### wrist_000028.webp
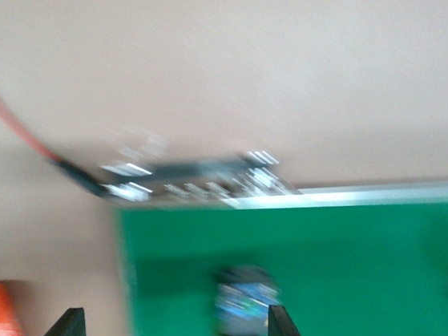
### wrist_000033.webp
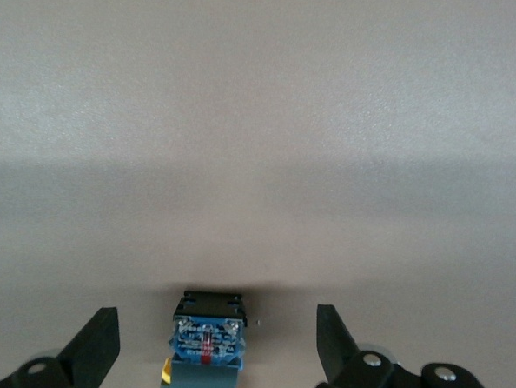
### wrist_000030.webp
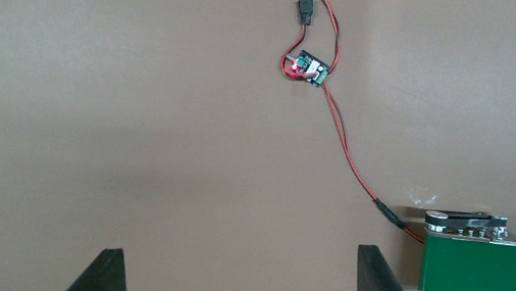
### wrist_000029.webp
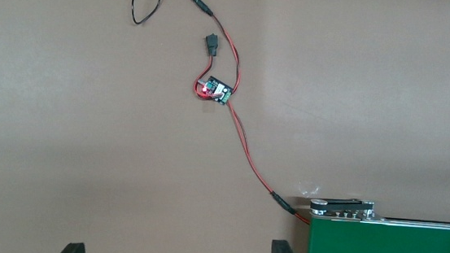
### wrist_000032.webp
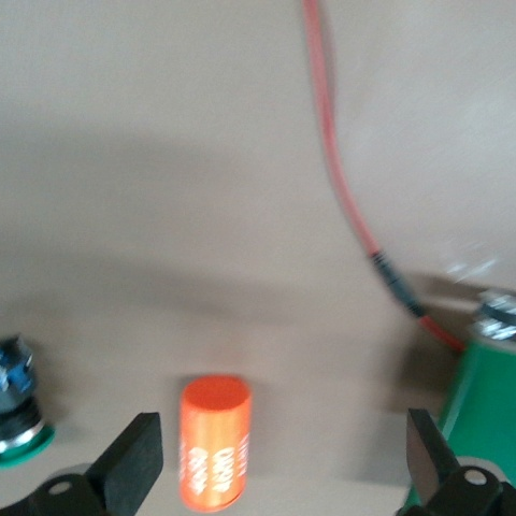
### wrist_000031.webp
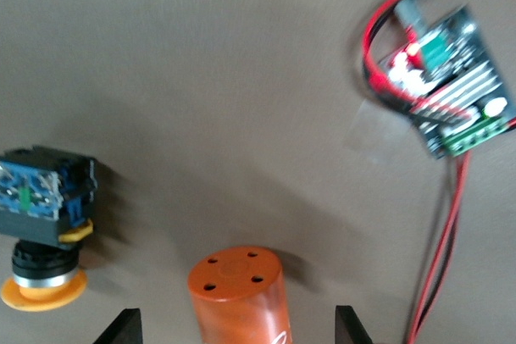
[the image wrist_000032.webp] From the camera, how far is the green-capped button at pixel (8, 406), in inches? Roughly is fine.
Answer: 10 inches
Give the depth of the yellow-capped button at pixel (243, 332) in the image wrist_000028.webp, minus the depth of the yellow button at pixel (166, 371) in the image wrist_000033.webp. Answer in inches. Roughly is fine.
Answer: 3 inches
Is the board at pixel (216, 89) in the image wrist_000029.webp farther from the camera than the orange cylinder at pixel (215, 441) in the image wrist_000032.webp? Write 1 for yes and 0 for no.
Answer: 1
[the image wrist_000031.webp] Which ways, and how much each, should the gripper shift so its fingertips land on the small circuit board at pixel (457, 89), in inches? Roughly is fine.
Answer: right by 3 inches, then up by 4 inches, then back by 1 inch
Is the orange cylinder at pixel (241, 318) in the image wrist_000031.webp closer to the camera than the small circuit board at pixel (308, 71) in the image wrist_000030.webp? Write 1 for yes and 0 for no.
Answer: 1
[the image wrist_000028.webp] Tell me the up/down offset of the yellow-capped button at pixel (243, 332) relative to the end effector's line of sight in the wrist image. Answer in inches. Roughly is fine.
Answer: down by 2 inches
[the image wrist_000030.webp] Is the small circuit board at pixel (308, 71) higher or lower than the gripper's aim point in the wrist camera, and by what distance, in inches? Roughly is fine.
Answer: up by 3 inches
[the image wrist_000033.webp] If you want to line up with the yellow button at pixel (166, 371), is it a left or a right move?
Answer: left
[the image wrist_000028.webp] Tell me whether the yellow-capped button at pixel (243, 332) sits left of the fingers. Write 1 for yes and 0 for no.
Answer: 0
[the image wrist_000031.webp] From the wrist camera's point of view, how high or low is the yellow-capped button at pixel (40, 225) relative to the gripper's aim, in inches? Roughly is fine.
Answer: up by 2 inches
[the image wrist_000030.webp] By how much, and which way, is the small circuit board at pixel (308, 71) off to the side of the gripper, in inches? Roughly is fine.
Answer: right by 3 inches
